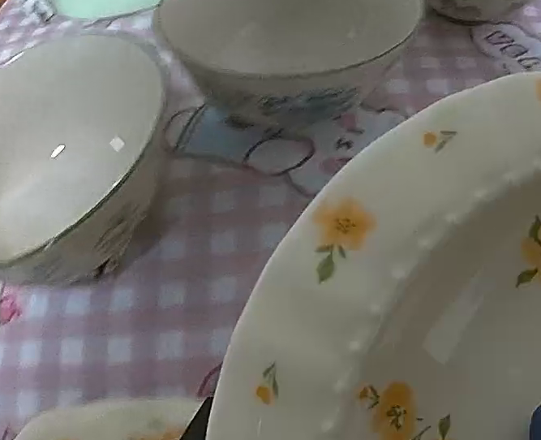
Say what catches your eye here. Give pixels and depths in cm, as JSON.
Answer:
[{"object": "pink checked tablecloth", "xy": [96, 331], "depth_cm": 21.5}]

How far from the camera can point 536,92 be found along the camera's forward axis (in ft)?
0.344

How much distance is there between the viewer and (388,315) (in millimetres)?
96

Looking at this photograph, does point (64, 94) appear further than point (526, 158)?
Yes

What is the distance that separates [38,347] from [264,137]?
0.514 feet

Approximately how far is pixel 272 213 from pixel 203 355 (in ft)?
0.245

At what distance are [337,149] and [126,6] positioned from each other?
21.8cm

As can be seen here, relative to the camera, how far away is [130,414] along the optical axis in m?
0.160

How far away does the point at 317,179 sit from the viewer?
246 millimetres

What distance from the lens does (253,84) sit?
19.5 cm

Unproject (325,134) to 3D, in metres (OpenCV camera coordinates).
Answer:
(0.028, -0.046, 0.264)

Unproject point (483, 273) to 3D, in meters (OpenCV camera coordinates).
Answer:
(0.050, 0.012, 0.109)

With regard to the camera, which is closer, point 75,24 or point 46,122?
point 46,122

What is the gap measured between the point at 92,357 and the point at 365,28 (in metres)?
0.210

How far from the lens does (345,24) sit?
0.258 meters

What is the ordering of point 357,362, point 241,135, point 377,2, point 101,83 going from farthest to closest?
point 241,135 > point 377,2 > point 101,83 > point 357,362

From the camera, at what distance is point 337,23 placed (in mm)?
260

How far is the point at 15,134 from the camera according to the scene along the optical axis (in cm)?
22.4
